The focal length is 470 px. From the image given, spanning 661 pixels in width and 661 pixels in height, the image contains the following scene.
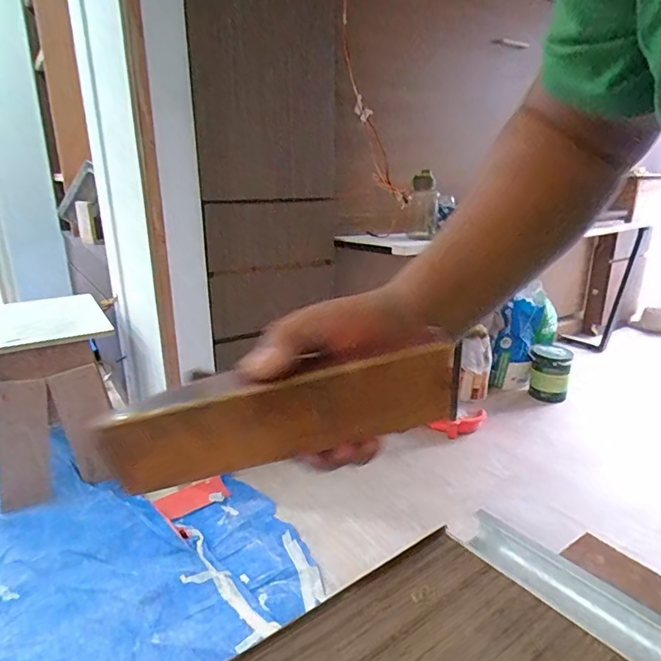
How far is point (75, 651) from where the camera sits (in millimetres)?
1034

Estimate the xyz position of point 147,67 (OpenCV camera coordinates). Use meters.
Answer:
(-0.486, -0.698, 1.252)

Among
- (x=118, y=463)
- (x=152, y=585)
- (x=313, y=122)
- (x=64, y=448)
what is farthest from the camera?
(x=64, y=448)

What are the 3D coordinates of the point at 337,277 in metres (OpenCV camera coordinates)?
(0.027, -0.198, 1.773)

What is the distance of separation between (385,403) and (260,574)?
114.2 cm

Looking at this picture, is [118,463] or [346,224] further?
[346,224]

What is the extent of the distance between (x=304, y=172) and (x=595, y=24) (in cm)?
125.7

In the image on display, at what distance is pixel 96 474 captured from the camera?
1.60 metres

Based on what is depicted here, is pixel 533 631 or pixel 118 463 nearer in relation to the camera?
pixel 533 631

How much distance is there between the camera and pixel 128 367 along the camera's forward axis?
6.560ft

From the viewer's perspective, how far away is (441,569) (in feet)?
0.85

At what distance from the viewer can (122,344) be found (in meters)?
1.91

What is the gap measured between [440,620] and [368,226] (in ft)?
5.24

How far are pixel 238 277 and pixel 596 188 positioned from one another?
1215 millimetres

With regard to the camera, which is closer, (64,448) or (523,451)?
(64,448)

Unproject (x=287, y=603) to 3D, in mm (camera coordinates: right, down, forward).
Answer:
(-103, 652, 1127)

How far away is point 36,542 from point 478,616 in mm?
1483

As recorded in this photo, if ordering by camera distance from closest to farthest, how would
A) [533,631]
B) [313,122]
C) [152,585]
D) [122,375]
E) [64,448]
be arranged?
[533,631]
[152,585]
[313,122]
[64,448]
[122,375]

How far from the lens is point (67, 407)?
151.4 cm

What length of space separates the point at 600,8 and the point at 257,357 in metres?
0.25

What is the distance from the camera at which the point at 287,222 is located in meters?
1.53

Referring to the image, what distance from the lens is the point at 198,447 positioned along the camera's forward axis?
253 mm

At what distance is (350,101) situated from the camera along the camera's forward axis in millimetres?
1523
